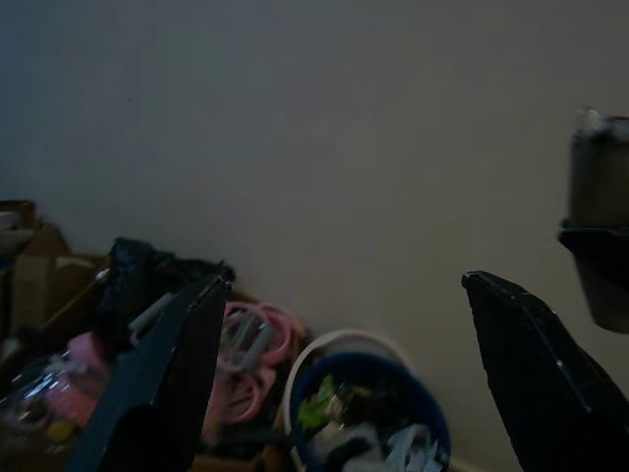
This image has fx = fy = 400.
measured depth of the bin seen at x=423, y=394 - 74 centimetres.
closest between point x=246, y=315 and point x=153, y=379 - Point x=153, y=379.
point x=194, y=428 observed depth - 8 centimetres.
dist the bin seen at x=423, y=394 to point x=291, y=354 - 26 centimetres.
